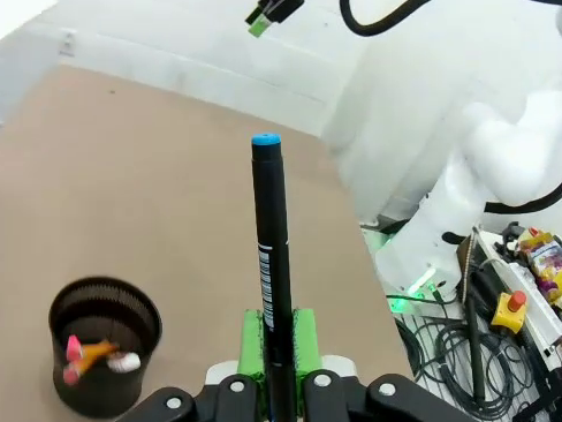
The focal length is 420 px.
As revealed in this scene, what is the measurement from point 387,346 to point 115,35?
1.63m

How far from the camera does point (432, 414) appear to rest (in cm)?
8.6

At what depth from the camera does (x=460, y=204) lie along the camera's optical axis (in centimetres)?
72.7

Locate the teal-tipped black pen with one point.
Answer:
[270, 240]

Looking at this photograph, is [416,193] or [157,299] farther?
[416,193]

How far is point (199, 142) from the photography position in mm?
685

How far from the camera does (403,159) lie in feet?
6.95

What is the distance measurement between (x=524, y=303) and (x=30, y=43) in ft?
6.69

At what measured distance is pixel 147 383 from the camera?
34.2 cm

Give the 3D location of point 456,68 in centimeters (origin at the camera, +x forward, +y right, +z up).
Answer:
(178.4, 83.6, 67.4)

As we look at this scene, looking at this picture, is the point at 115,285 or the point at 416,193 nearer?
the point at 115,285

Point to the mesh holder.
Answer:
[105,344]

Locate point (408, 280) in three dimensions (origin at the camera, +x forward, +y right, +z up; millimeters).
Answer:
(810, 258, -139)

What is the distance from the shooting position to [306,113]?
1.90 meters

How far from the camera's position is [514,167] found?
0.61m

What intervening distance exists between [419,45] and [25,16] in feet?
5.09

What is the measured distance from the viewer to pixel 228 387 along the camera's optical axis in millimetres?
102

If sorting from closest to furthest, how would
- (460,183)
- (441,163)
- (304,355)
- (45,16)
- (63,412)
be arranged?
(304,355), (63,412), (460,183), (45,16), (441,163)

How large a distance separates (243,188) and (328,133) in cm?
141.4
